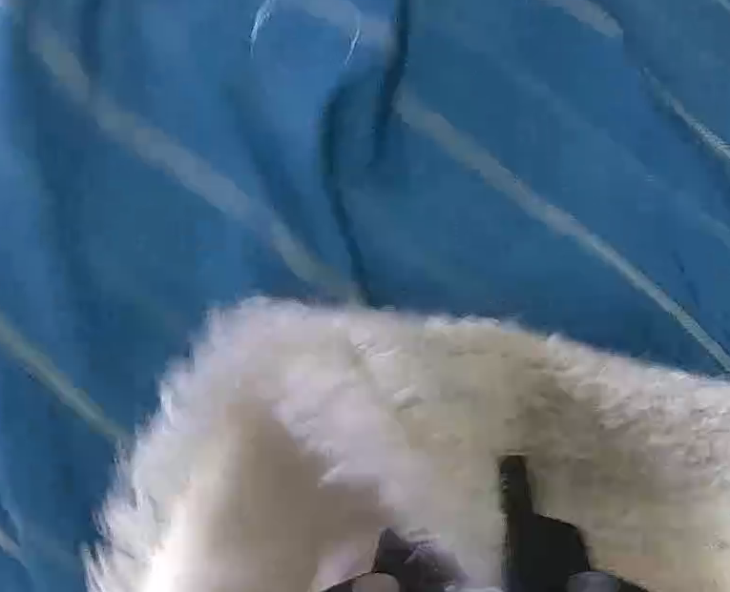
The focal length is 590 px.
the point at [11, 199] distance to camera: 14 cm
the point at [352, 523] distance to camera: 11 cm
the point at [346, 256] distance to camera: 14 cm
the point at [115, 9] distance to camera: 16 cm
